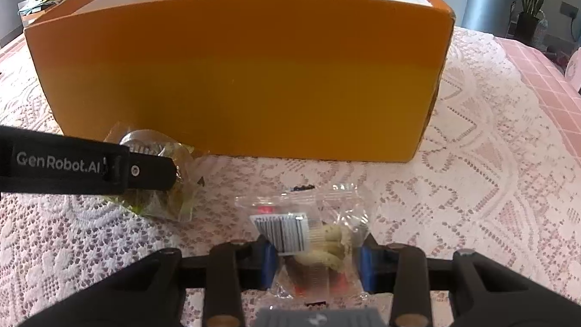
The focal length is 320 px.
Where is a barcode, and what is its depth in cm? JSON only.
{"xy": [285, 232], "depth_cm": 11.2}
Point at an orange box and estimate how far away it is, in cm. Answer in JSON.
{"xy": [259, 51], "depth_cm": 16.9}
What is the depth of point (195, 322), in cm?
13.8
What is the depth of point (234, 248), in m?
0.09
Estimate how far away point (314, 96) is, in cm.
19.0
